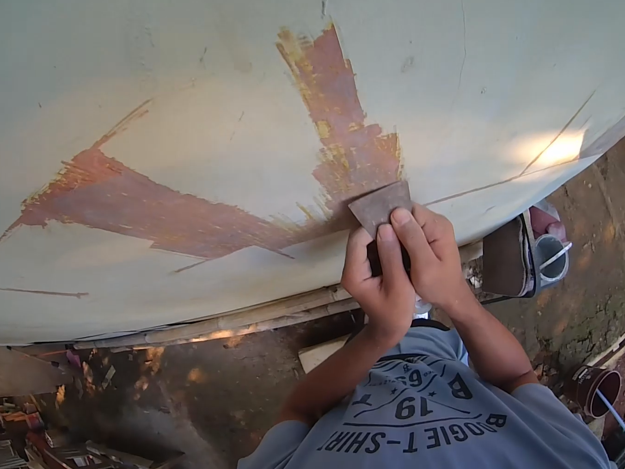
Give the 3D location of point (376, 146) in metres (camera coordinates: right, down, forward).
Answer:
(0.042, -0.058, 0.178)

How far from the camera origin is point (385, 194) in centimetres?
25.0

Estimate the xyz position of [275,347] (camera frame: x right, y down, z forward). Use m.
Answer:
(-0.242, 0.728, 1.734)

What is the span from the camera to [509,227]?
76.6 cm

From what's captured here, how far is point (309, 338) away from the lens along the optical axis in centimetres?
172.4

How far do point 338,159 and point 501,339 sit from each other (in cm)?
31.1

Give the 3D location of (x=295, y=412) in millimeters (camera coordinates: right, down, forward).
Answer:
(-29, 278, 382)

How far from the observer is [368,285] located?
27.2 centimetres

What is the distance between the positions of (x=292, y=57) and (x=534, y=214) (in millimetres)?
1351

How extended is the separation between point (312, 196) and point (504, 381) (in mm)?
360

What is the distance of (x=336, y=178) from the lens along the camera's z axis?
0.694ft

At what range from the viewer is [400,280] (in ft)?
0.849

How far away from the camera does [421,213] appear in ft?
0.823

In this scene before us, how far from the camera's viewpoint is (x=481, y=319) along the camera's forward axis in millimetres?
282

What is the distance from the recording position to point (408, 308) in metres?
0.274
